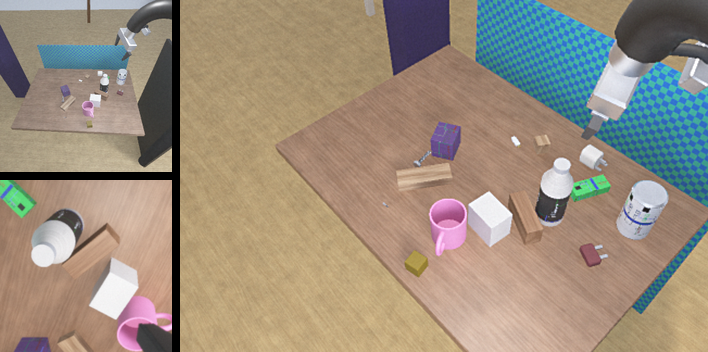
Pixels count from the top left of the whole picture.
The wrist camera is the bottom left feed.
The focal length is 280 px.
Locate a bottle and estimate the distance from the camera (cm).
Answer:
(56, 237), 37.6 cm

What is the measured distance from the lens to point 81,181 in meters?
0.477

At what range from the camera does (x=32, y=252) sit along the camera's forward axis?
0.355 metres

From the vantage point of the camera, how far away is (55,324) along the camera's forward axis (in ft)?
1.950

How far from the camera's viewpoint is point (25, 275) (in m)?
0.560

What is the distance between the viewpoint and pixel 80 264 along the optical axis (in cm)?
48.2

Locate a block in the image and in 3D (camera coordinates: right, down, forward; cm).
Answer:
[91, 251], at (1.0, -2.4, 47.0)

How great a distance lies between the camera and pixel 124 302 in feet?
1.551

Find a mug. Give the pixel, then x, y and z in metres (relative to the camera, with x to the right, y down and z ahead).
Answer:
(139, 311), at (0.094, 0.079, 0.492)

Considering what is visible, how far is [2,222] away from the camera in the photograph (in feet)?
1.716

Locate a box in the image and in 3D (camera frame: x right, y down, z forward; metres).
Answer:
(114, 288), at (0.047, 0.037, 0.465)

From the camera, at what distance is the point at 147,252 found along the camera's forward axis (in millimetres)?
510
